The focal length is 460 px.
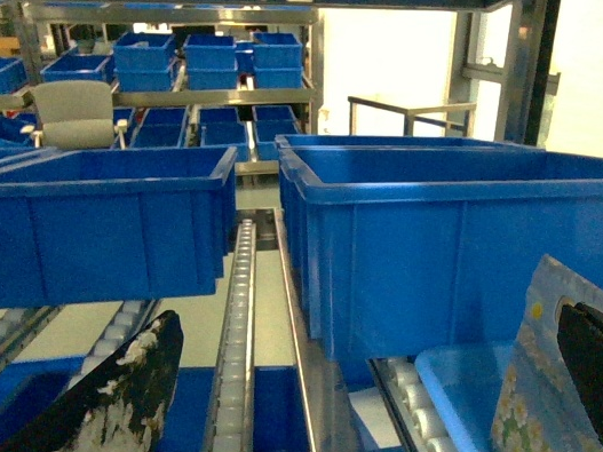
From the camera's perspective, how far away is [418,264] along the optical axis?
0.410m

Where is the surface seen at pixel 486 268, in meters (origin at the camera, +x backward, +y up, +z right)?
(-0.418, -0.039, 0.173)

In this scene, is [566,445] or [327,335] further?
[327,335]

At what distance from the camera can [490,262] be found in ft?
1.367

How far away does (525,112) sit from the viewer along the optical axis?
2.832 ft

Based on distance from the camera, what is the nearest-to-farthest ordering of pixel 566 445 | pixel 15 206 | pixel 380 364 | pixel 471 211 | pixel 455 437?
pixel 566 445 → pixel 455 437 → pixel 471 211 → pixel 380 364 → pixel 15 206

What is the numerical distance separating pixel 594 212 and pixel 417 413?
250 millimetres

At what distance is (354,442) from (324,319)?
0.387 ft

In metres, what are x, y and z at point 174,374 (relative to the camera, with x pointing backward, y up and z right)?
(-0.098, -0.031, -0.026)

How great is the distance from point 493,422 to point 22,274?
0.586 metres

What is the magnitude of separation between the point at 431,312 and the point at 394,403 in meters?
0.092

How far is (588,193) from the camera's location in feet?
1.312

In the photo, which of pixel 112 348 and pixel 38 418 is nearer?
pixel 38 418

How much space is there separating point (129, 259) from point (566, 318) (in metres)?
0.606

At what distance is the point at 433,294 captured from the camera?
420 mm

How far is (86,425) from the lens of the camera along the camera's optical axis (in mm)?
69

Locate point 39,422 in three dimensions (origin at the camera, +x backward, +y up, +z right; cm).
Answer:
(-7.1, -2.9, -3.8)

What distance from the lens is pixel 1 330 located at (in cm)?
59.0

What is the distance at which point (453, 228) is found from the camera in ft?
1.315

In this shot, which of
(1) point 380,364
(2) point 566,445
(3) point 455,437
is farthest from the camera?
(1) point 380,364

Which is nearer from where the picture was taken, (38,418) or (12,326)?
(38,418)

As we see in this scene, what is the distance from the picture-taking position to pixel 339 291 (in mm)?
408

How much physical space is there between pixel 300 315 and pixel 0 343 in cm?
36.0
